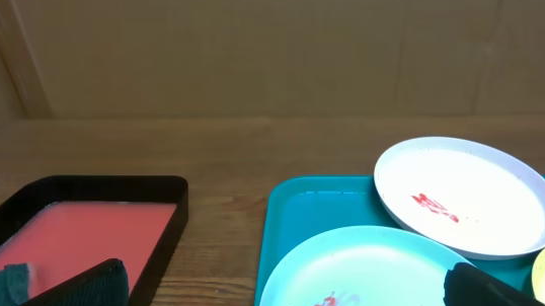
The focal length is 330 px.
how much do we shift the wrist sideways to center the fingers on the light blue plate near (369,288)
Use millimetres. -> 70 millimetres to the right
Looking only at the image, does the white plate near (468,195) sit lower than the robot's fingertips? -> no
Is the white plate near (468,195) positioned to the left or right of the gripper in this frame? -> right
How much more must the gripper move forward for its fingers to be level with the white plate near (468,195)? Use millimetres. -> ~250 millimetres
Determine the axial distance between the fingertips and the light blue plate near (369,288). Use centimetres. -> ~13 centimetres
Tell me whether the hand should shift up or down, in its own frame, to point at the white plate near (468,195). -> down
